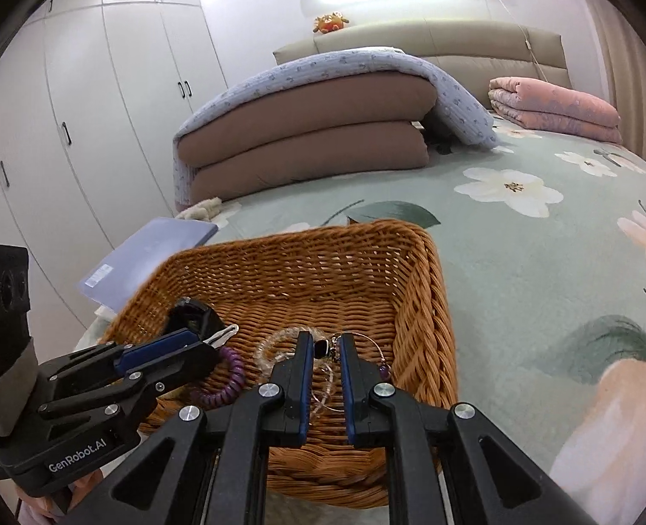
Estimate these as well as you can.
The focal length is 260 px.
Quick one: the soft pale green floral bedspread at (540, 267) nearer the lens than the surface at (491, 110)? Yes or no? yes
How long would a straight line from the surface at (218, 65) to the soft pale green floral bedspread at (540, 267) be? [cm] 225.4 centimetres
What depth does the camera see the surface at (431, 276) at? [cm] 14.3 centimetres
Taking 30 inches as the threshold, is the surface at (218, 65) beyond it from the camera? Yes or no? yes
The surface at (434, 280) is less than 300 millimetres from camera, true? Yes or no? yes
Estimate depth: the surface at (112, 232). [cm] 91.1 centimetres
